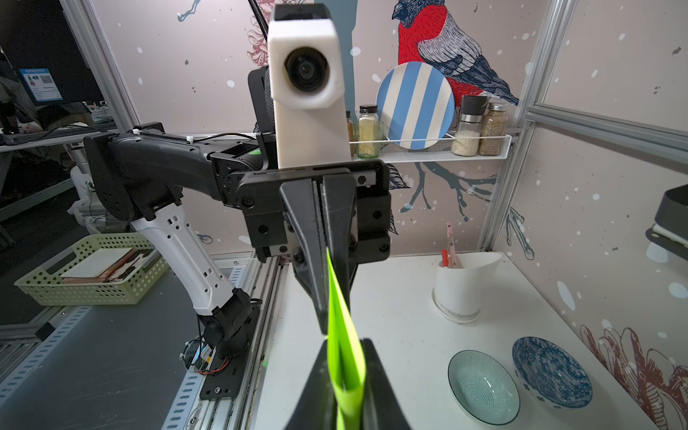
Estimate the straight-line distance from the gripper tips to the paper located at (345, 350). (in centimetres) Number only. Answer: 1.9
